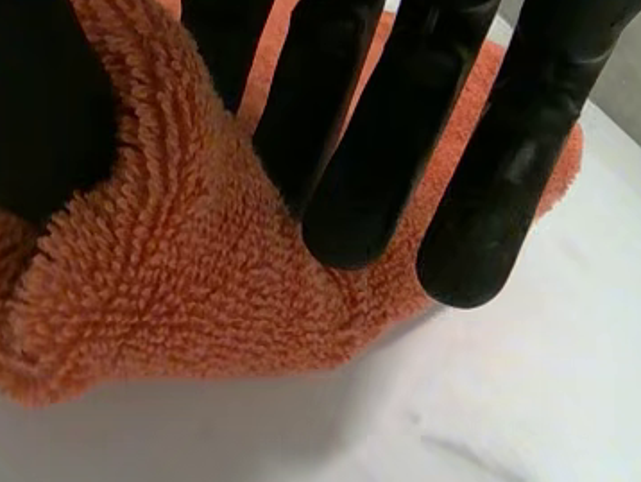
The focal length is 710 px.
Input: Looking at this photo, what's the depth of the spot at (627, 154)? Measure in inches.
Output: 21.6 in.
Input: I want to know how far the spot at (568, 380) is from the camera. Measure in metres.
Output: 0.227 m.
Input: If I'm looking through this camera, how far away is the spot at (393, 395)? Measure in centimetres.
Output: 16.8 cm.
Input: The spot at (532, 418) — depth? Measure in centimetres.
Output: 19.9 cm.
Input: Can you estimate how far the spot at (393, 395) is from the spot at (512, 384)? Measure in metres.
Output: 0.053 m.
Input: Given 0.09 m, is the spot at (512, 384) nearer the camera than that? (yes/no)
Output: No.
